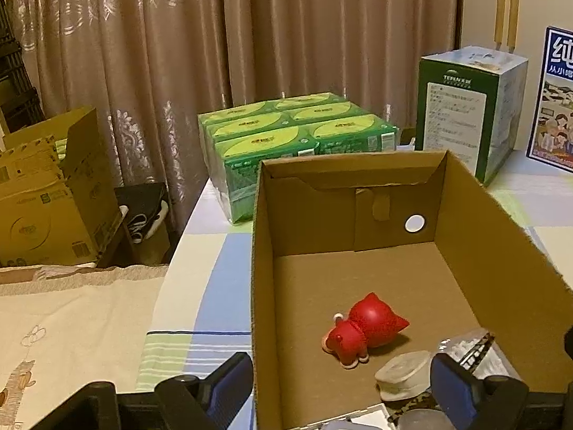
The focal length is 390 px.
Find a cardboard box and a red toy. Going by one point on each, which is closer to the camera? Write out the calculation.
Cardboard box: pixel (334, 241), depth ~ 46.8 cm
Red toy: pixel (372, 324), depth ~ 34.3 cm
Depths: 34.3 < 46.8
Closer: red toy
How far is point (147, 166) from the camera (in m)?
1.54
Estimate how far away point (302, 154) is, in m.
0.51
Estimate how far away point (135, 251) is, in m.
1.28
